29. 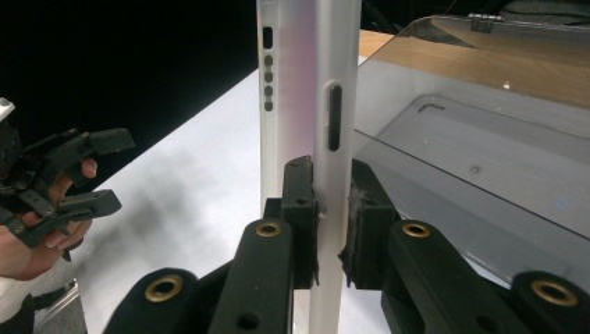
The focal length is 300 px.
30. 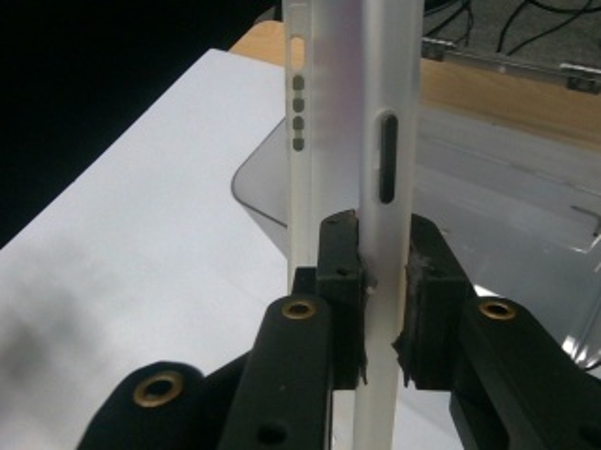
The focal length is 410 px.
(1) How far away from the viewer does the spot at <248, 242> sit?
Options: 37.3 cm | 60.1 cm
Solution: 37.3 cm
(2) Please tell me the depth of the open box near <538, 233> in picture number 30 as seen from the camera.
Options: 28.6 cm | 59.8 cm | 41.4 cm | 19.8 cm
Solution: 28.6 cm
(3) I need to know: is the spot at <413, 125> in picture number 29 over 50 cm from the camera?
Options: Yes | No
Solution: No
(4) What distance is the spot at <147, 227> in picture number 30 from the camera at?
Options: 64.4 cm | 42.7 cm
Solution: 42.7 cm
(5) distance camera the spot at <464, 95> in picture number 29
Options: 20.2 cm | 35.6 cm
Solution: 35.6 cm
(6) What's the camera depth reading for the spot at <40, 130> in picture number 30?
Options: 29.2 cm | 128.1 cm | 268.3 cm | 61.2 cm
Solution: 61.2 cm
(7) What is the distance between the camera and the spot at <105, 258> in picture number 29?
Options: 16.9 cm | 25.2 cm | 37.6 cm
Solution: 37.6 cm
